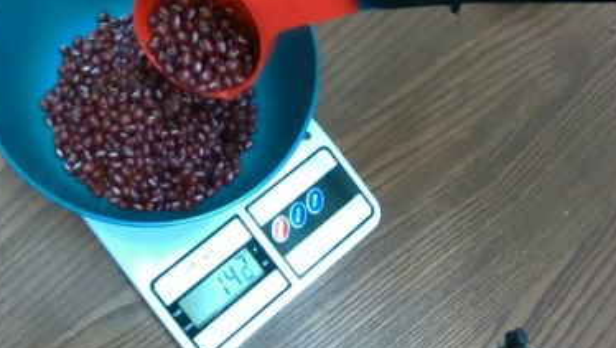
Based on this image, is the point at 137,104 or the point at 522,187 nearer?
the point at 137,104

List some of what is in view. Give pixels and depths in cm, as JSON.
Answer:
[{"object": "blue bowl", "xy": [17, 30], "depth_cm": 26.2}, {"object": "white scale", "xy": [256, 269], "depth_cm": 32.4}, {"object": "red scoop", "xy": [196, 30], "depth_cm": 22.8}]

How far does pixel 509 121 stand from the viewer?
1.354ft

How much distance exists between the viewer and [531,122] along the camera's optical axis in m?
0.417

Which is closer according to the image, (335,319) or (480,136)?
(335,319)

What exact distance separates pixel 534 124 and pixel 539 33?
0.076 metres

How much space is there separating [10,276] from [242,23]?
21.2 centimetres

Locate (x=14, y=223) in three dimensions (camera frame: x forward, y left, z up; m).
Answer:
(0.311, 0.182, -0.031)

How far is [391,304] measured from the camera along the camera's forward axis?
0.357m

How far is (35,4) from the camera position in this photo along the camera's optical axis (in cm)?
26.9

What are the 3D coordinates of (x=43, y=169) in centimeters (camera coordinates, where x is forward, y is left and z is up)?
(26.0, 13.6, 0.3)

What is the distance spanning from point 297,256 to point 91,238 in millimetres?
129

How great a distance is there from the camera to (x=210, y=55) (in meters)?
0.230

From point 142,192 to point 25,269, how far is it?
99 millimetres

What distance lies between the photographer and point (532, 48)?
43.3 cm

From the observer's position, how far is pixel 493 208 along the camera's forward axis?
39.2 centimetres

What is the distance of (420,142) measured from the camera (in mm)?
391
